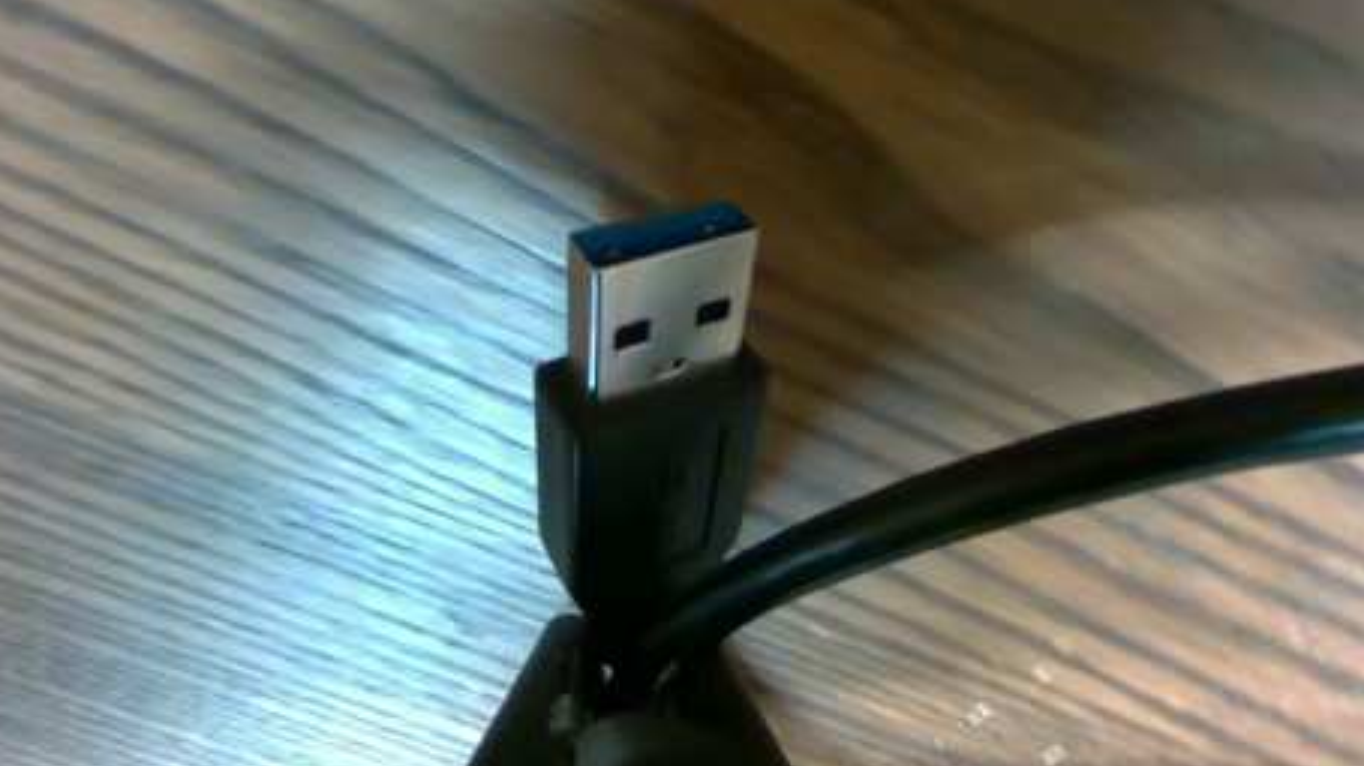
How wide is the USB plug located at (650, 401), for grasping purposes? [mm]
18
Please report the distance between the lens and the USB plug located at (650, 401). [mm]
79
